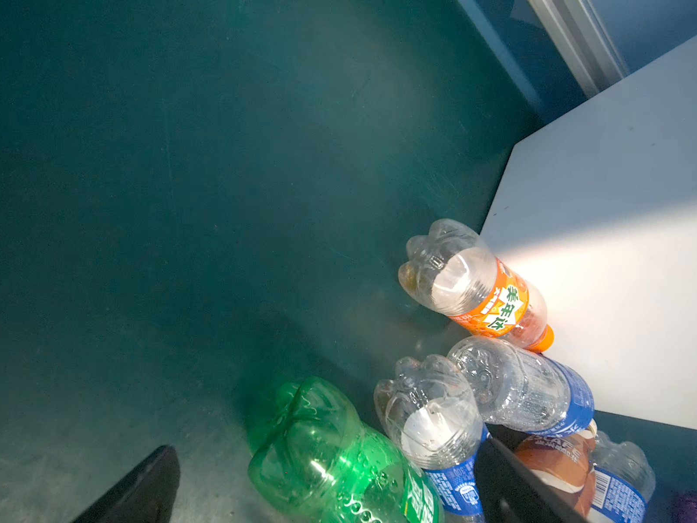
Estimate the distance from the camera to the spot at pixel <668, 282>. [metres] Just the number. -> 0.193
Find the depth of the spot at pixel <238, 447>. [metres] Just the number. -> 0.158
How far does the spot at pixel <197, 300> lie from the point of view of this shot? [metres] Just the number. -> 0.159
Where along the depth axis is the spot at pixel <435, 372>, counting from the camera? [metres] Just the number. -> 0.184
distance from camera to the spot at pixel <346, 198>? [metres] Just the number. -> 0.225
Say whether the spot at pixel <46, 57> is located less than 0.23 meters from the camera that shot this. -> Yes.
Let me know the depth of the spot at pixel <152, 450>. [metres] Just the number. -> 0.136
